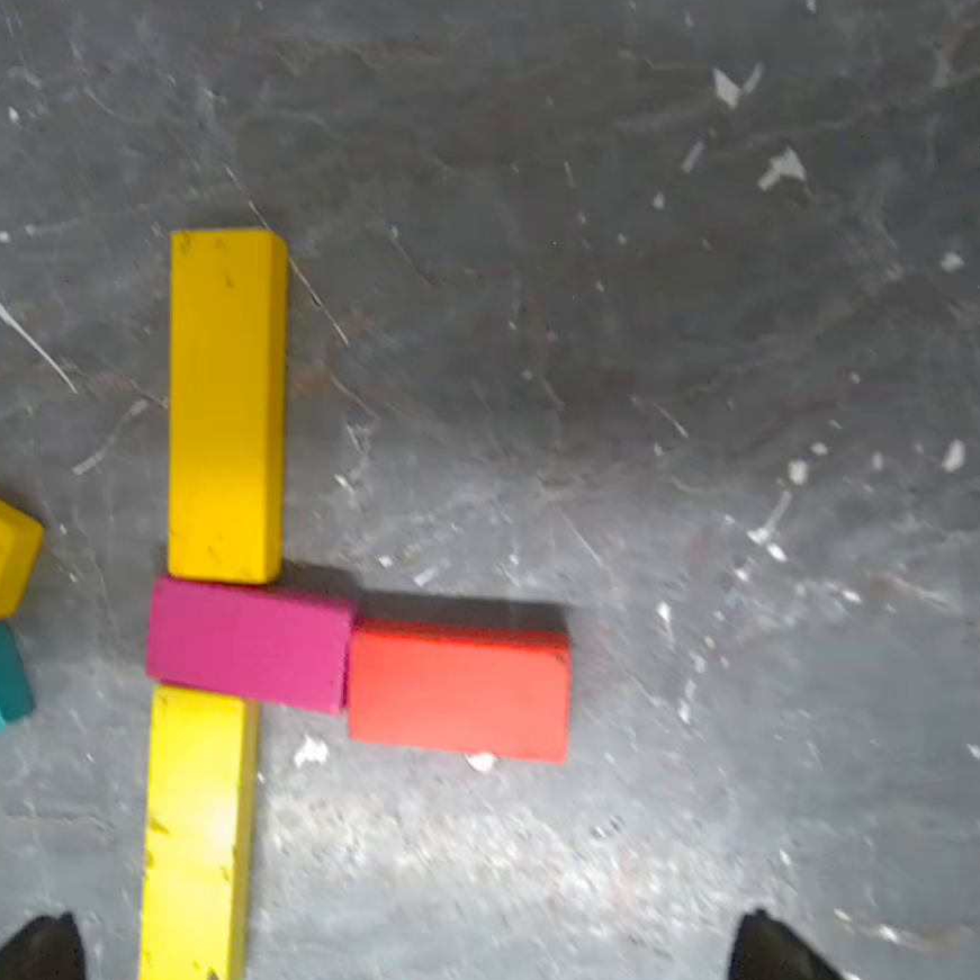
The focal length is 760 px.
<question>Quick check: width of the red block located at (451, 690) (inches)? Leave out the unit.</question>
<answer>1.2</answer>
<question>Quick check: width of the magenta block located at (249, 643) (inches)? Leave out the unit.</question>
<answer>1.2</answer>
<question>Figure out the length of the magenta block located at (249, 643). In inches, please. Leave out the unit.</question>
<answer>2.3</answer>
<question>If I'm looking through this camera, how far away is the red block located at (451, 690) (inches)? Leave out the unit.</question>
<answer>8.0</answer>
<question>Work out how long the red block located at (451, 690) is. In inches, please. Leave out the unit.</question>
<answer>2.3</answer>
